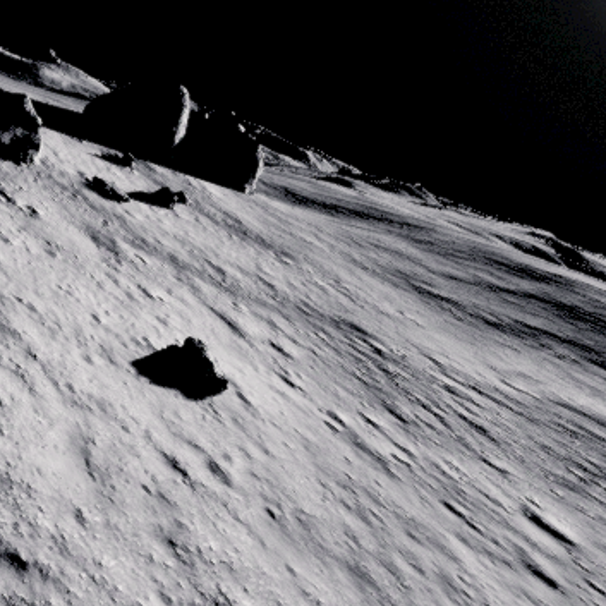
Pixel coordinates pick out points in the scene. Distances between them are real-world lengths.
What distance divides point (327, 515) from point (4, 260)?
11046mm

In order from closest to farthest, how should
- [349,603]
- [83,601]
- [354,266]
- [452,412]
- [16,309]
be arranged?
[83,601], [349,603], [16,309], [452,412], [354,266]

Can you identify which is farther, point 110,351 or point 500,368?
point 500,368

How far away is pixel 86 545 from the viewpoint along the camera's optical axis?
773cm

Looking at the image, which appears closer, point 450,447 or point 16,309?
point 16,309

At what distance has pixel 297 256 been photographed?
41880 mm

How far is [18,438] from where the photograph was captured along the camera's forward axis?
8785mm

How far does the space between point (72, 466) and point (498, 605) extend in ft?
31.3

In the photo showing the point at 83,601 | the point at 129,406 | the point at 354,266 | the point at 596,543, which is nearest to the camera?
the point at 83,601

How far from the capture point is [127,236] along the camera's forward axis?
78.2ft

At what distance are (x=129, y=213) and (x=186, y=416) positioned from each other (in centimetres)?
1780

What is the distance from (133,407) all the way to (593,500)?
57.3 feet

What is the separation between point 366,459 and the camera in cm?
1589

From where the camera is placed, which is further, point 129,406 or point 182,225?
point 182,225

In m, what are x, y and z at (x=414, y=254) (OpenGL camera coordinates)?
(12.47, 5.56, -67.75)

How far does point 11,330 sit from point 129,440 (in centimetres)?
396

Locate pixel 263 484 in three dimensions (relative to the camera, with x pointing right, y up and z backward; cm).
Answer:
(-91, -394, -1187)

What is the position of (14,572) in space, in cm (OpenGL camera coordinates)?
(-378, -356, -665)

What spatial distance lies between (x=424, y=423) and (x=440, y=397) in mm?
4201

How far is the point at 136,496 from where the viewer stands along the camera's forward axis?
926 centimetres

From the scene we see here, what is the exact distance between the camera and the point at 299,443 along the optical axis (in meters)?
14.6

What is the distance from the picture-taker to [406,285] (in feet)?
160

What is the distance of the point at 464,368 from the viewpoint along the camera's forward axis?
105 ft
